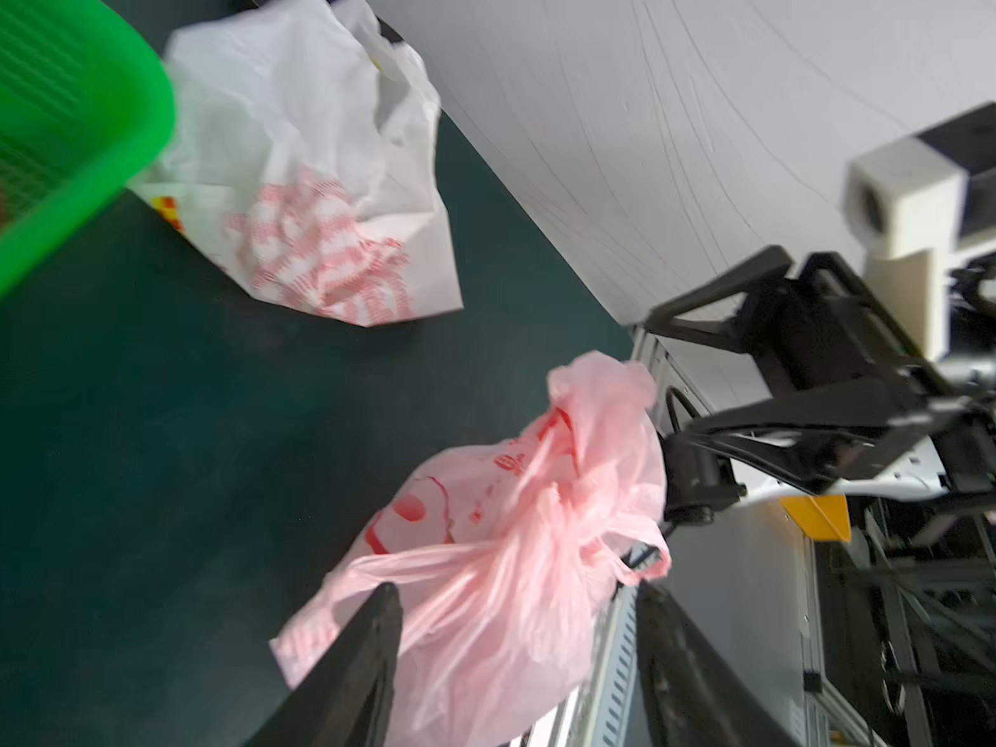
What's the depth to the white bag located at x=293, y=172? Answer in centimetres.
Answer: 30.6 cm
If the gripper were to line up with the white bag located at x=293, y=172, would it shift left or right?
Answer: left
Identify whether the end effector should move up or down in the wrist image to point at the white bag located at x=293, y=172.
Answer: up
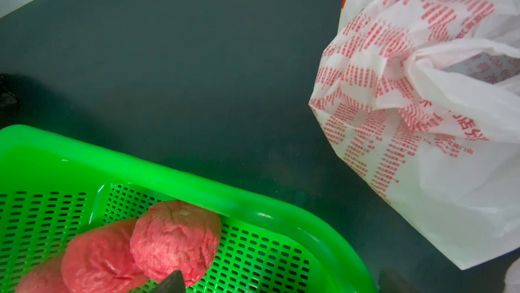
What's the depth to the green perforated plastic basket located at x=66, y=185? Answer in centimetres.
Answer: 23.9 cm
If the gripper were to line up with the green perforated plastic basket located at x=66, y=185, would it shift left or right?
Answer: left
Identify whether the end effector should move up or down in the wrist image to point at the white plastic bag located at x=447, y=140.
Answer: up
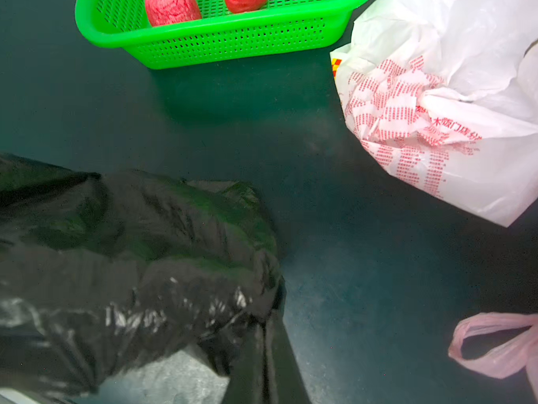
What's the depth to the white bag located at x=459, y=96? Answer in centimetres.
Answer: 25.3 cm
If the gripper were to line up with the white bag located at x=459, y=96, would it shift left or right?
Answer: right
Identify whether the end effector should move up or down in the wrist image to point at the white bag located at x=459, y=96.
Answer: up
